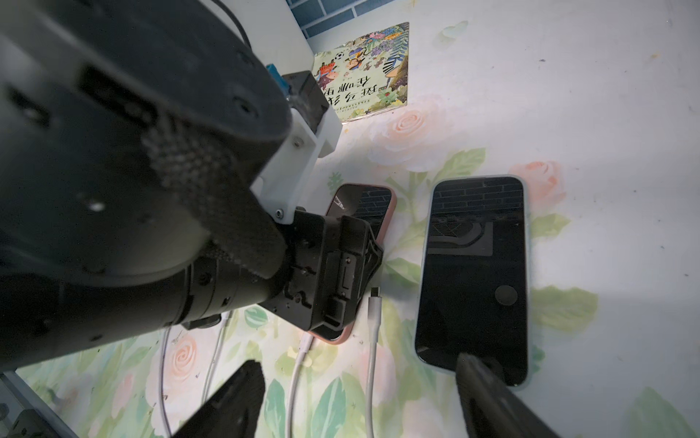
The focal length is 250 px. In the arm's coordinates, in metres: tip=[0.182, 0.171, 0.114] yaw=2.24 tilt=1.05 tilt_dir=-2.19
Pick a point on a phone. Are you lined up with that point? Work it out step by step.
Phone: pixel (472, 307)
Going straight down, the gripper lands at: (417, 374)
Offset right in the picture ~ 0.047 m
Offset up in the picture ~ 0.040 m
Picture right, in the arm's axes = (cos(yaw), sin(yaw)) = (cos(2.24), sin(2.24)) = (-0.620, 0.784)
Picture up, in the arm's axes = (-sin(yaw), cos(yaw)) = (-0.784, -0.620)
Move = offset right * picture right + offset up * picture up = 0.047 * (-0.620, 0.784) + 0.040 * (-0.784, -0.620) = (-0.060, 0.012) m
Goal = tip + move = (0.182, 0.171) + (-0.060, 0.012) = (0.122, 0.183) m
Distance to move = sqrt((-0.060)**2 + 0.012**2) = 0.061 m
Lined up (within 0.02 m)? 0.061 >= 0.02, so no
